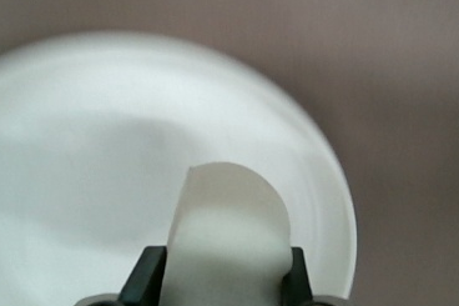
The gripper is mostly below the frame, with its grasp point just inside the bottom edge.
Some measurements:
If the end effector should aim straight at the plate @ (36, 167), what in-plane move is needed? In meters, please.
0.082 to the left, 0.034 up
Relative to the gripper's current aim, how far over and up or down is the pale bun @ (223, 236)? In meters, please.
0.003 to the right, 0.030 up
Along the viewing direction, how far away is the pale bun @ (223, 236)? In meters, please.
0.134
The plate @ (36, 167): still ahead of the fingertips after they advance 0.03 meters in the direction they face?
Yes
